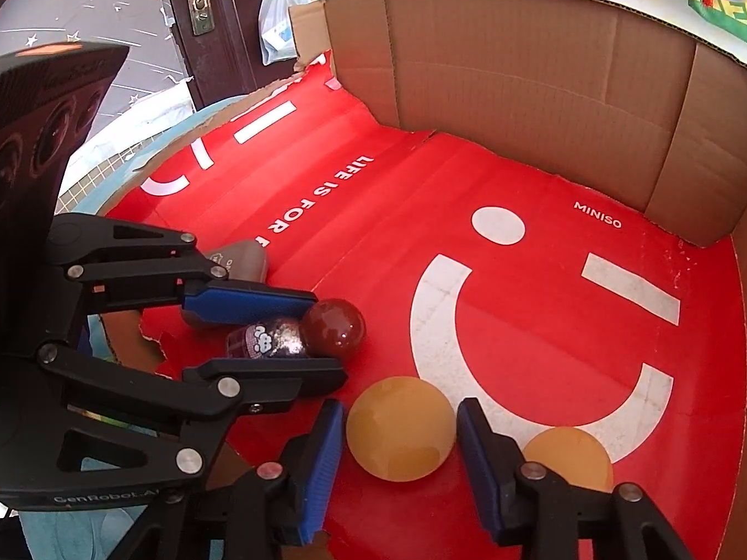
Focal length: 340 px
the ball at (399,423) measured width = 0.04 m.
